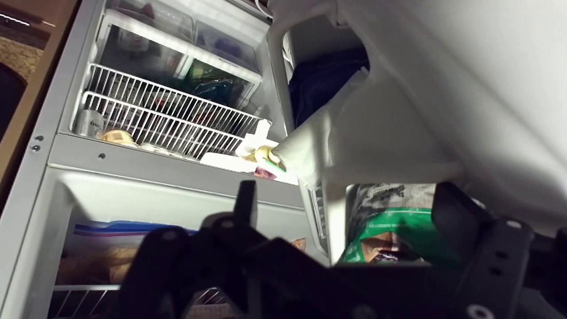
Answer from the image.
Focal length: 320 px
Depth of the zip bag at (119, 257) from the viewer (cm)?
64.8 cm
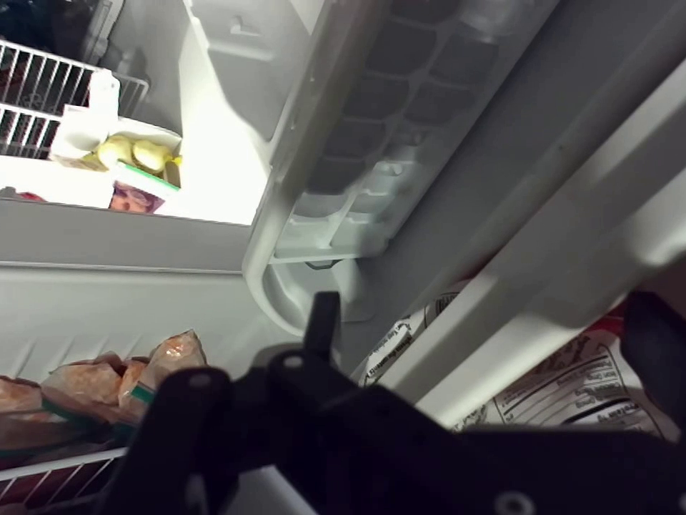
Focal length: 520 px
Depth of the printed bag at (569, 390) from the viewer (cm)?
18.2 cm
